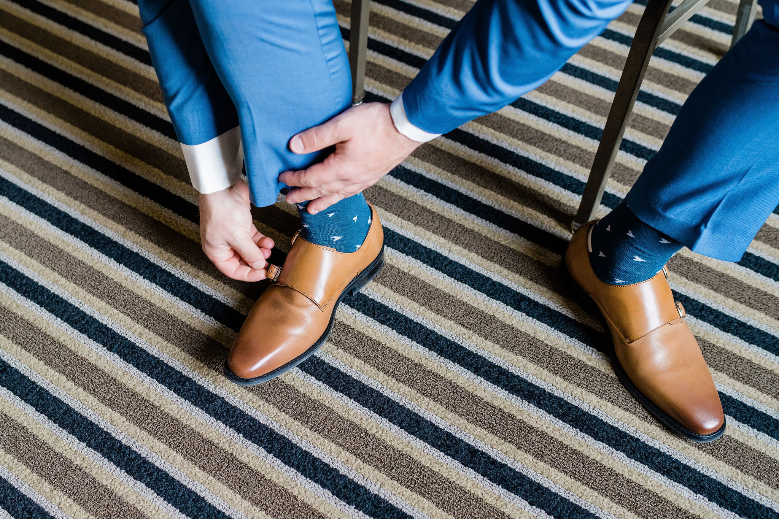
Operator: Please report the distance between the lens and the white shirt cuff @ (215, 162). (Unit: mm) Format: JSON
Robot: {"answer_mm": 661}
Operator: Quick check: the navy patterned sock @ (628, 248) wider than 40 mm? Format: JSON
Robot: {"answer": true}
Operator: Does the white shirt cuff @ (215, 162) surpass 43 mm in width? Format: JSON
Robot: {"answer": true}
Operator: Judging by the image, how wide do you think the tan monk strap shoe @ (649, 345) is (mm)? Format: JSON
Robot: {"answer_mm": 99}
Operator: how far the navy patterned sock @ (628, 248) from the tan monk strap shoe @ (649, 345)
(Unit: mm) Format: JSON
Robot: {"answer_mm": 116}
